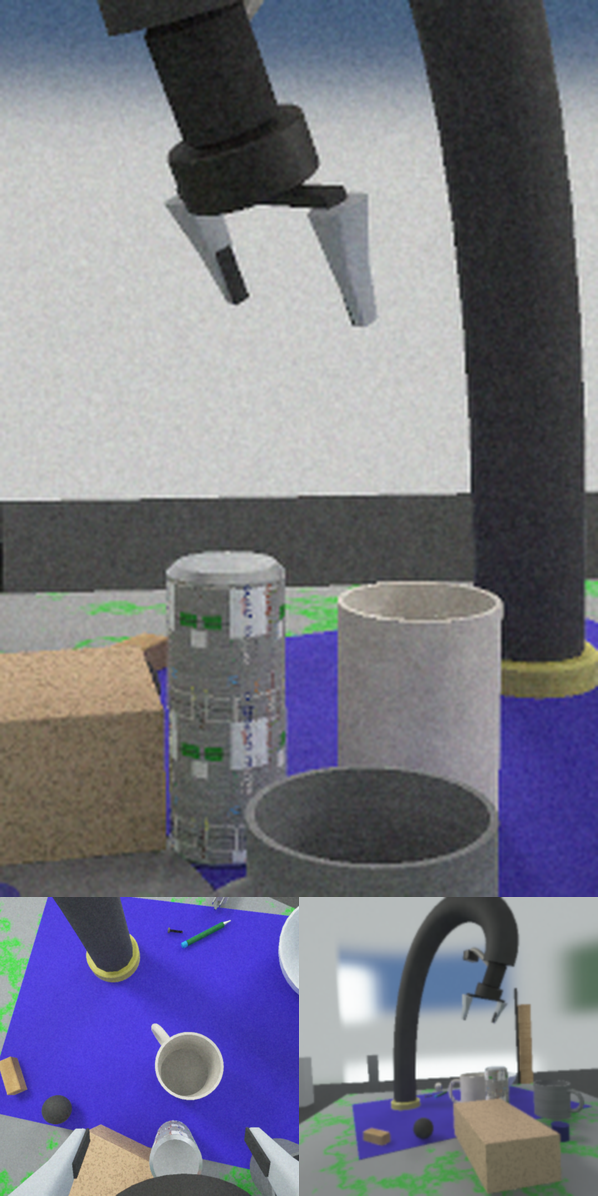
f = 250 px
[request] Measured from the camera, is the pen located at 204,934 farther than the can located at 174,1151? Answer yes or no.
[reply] yes
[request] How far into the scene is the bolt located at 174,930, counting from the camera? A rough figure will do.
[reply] 43 cm
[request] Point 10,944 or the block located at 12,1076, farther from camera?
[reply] point 10,944
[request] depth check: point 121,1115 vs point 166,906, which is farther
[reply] point 166,906
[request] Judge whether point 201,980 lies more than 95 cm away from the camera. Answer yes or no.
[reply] no
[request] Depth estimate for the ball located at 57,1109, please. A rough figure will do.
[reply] 36 cm
